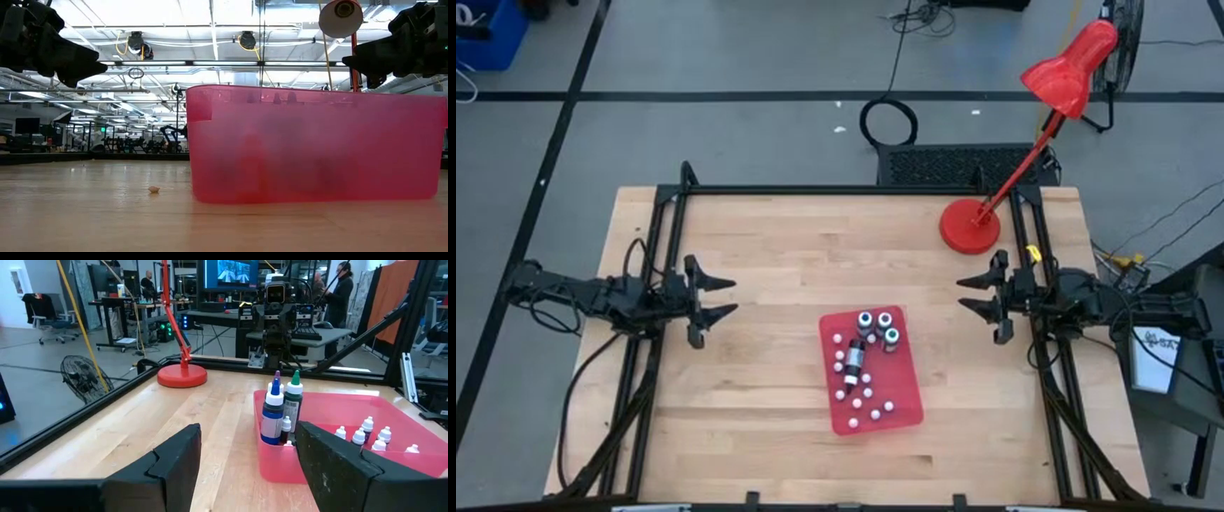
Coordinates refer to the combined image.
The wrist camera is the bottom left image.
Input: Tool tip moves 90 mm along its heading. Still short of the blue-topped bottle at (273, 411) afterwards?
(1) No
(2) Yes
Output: 2
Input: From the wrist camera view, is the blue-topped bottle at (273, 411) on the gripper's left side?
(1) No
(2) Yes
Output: 1
